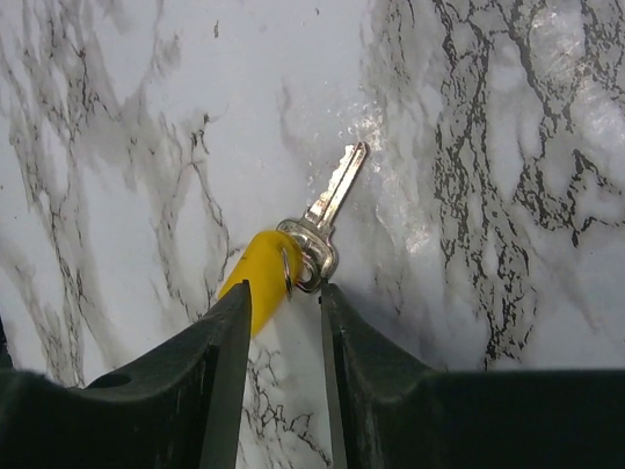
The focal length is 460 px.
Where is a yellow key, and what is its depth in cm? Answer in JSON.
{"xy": [261, 265], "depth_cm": 15.7}
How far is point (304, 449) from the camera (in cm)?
16.5
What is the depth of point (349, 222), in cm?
14.7
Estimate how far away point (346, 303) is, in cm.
12.3
